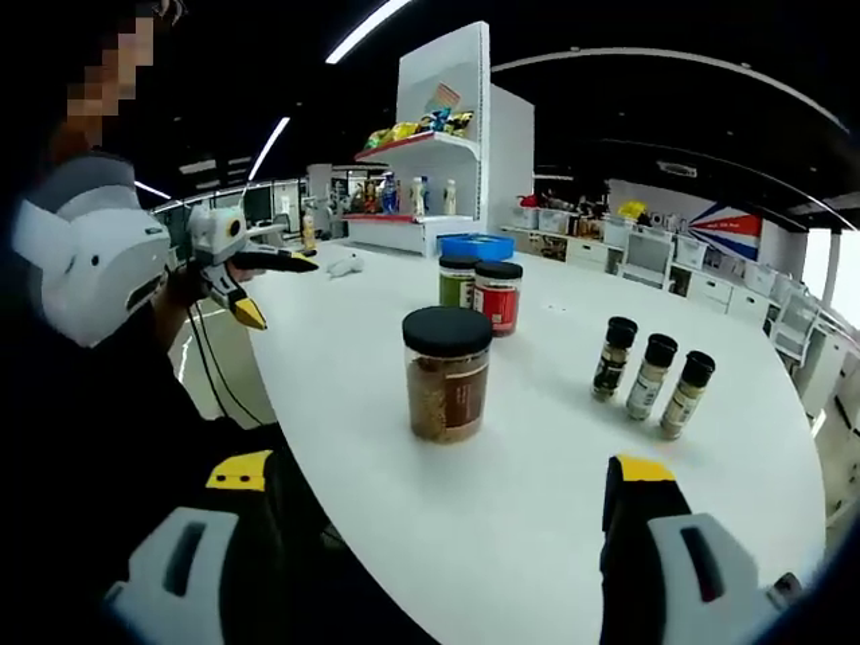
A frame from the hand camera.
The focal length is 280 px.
distance from camera to the red-labelled jar at (497,278) in mm? Tell me briefly.
Answer:
Roughly 458 mm.
Which has the larger depth value, the green jar at (454,268) or the brown-filled jar at (446,339)? Tell me briefly.
Answer:
The green jar, by depth.
How wide does the hand have to open to take the brown-filled jar at (446,339) in mm? Tell me briefly.
Answer:
About 74 mm, judging by the image.
